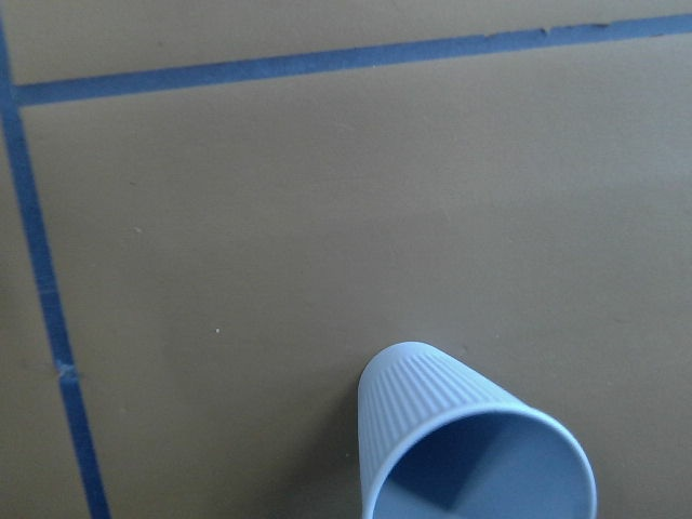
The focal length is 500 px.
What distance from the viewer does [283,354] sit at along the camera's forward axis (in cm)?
26.6

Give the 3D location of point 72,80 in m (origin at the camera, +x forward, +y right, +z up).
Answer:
(0.235, -0.128, 0.085)

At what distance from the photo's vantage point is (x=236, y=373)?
0.866ft

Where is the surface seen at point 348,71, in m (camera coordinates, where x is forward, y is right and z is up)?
(0.252, 0.001, 0.095)

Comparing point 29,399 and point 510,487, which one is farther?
point 29,399

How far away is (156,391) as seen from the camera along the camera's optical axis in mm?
260

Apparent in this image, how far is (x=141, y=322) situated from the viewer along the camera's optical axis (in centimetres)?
25.4

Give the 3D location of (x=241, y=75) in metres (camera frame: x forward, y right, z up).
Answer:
(0.245, -0.051, 0.091)

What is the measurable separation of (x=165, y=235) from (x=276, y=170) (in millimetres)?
64

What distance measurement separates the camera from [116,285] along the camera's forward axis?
250mm

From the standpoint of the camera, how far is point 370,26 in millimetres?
250

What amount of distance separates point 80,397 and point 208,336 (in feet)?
0.23

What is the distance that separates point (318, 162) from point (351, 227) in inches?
1.47

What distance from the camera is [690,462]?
12.15 inches

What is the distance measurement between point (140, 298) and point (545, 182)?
0.22 metres

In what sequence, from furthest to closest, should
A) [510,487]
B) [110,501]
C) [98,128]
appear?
[110,501] > [98,128] > [510,487]

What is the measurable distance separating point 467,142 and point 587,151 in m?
0.07

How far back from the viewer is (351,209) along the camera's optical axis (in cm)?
26.0

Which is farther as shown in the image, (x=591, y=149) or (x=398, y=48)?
(x=591, y=149)

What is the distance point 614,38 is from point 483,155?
0.10 metres

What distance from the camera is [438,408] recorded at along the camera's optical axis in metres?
0.18

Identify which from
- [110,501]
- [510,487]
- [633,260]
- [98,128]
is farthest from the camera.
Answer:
[633,260]

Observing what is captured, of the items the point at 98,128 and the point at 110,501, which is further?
the point at 110,501
